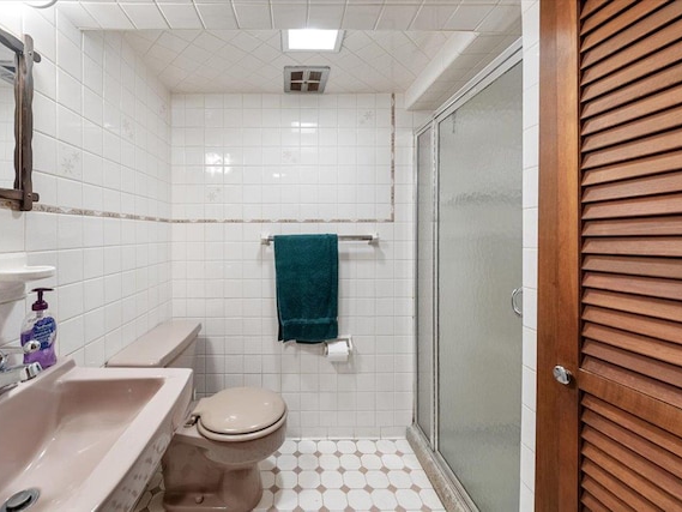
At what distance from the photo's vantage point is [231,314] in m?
1.93

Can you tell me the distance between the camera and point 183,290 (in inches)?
75.4

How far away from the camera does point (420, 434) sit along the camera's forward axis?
1839 millimetres

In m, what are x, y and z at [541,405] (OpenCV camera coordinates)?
(0.48, 0.36, 0.79)

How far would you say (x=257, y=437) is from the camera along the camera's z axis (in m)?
1.29

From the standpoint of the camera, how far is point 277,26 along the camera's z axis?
1106mm

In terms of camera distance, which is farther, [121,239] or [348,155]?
[348,155]

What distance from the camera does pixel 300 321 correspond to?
6.04ft

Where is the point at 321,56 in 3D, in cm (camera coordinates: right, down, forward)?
(-8, -89, 150)

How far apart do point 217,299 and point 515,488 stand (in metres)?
1.60

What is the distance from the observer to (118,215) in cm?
136

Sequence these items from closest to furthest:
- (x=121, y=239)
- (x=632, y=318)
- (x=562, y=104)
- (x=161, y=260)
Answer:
(x=632, y=318) < (x=562, y=104) < (x=121, y=239) < (x=161, y=260)

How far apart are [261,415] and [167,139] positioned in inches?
58.8

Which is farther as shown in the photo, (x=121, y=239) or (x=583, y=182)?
(x=121, y=239)

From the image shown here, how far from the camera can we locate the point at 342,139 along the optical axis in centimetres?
190

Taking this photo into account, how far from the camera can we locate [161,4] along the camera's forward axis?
1.00 m

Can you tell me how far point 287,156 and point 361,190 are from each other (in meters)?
0.46

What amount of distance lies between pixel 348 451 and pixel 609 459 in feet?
4.80

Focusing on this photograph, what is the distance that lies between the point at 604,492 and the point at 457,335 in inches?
31.9

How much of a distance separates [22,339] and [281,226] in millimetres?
1199

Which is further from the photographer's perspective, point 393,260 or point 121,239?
point 393,260

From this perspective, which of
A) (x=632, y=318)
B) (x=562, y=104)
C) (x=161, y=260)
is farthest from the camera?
(x=161, y=260)

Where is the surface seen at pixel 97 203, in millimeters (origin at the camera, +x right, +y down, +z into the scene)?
(-875, -191, 1232)
